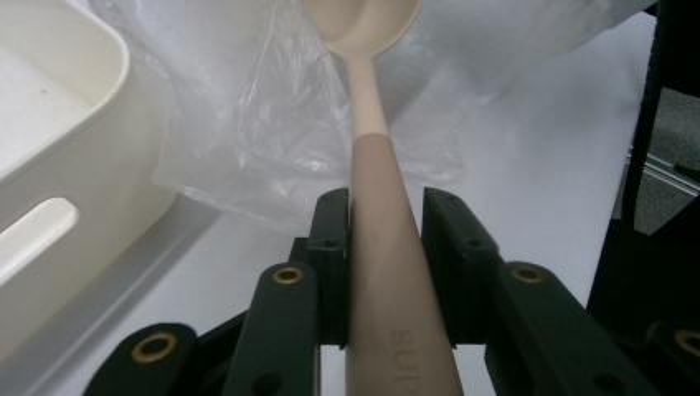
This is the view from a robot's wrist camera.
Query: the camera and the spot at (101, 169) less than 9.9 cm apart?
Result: No
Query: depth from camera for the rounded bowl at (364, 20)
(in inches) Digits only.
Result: 9.2
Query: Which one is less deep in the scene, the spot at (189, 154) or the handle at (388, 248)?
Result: handle at (388, 248)
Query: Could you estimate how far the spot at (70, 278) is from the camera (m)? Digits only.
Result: 0.171
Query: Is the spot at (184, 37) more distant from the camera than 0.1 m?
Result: Yes
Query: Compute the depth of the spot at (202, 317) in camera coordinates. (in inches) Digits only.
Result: 7.5
